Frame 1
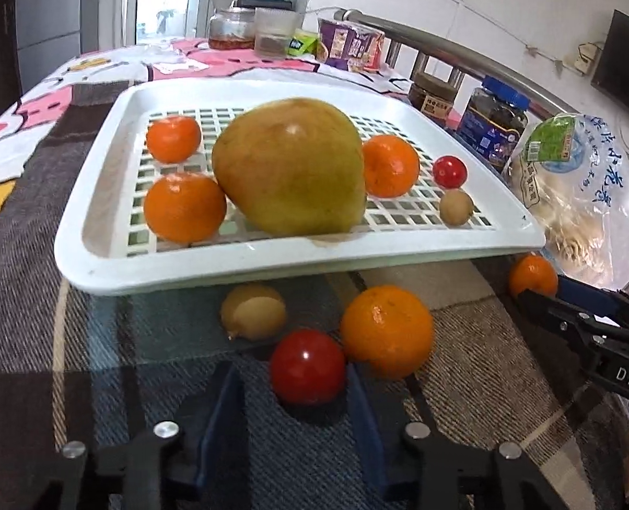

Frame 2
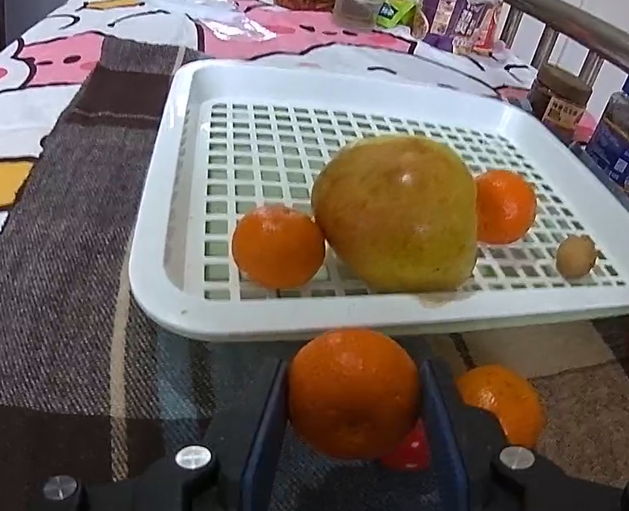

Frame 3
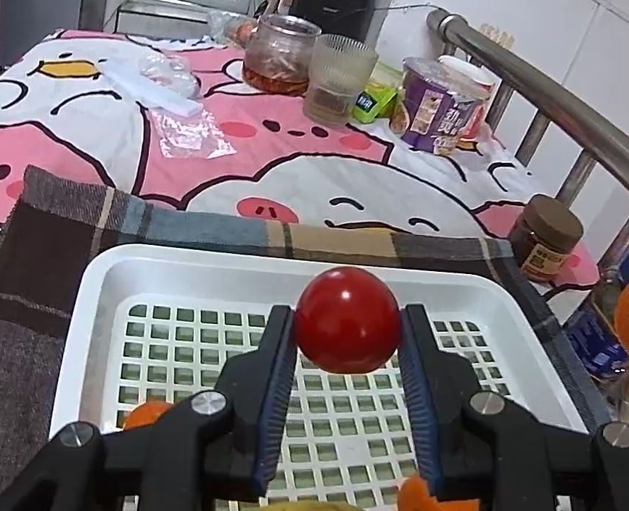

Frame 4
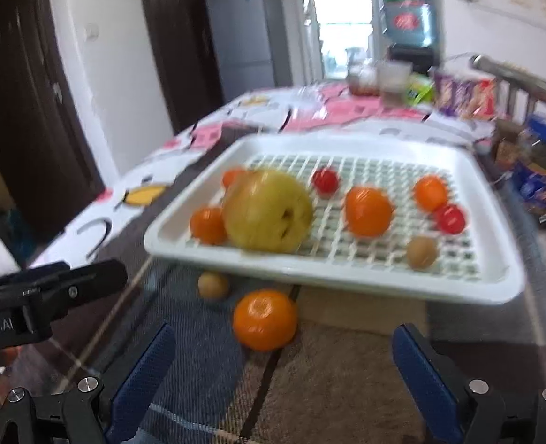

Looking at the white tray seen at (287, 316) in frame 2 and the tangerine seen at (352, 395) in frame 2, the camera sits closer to the tangerine.
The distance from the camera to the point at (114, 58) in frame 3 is 568 mm.
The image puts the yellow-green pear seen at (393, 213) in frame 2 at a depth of 170 mm.
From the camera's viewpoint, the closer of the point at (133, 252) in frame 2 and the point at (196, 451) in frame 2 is the point at (196, 451) in frame 2.
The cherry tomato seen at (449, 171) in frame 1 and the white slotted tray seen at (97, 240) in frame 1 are 252 mm apart.
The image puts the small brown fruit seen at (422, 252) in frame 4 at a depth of 190 mm.
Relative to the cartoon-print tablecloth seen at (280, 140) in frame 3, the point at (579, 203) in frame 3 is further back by 1038 mm.
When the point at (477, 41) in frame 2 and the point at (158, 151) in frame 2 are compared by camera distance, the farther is the point at (477, 41) in frame 2.
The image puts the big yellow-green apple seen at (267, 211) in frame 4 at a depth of 198 mm.
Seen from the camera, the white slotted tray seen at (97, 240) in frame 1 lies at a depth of 126 mm.
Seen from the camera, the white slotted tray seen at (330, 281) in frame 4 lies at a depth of 177 mm.
